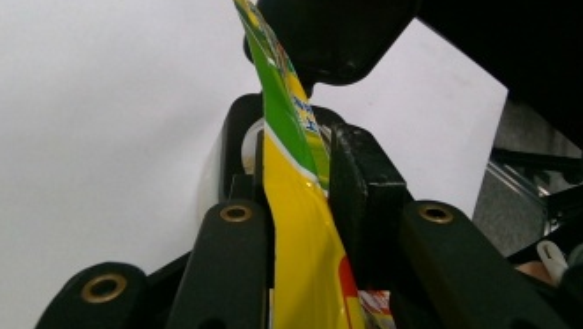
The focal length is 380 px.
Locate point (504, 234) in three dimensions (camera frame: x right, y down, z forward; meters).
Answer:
(0.694, 0.229, 1.285)

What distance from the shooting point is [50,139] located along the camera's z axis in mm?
237

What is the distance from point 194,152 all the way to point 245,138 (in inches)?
3.52

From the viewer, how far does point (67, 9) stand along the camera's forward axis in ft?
0.901

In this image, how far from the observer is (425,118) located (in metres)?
0.371

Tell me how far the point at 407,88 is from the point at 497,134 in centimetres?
118.5

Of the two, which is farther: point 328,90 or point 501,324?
point 328,90

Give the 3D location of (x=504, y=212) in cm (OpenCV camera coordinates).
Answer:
(71.5, 15.9, 132.2)

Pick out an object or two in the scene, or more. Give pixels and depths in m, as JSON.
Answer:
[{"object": "lid", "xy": [337, 14], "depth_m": 0.179}]

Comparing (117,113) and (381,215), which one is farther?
(117,113)

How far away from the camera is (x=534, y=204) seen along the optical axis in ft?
4.540

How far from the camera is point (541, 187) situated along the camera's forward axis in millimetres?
1426

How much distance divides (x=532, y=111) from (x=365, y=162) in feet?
5.411

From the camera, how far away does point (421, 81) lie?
390mm

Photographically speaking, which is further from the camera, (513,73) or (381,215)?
(513,73)

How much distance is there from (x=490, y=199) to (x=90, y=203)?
134.9cm

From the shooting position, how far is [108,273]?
0.062m

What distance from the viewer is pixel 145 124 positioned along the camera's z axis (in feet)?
0.872
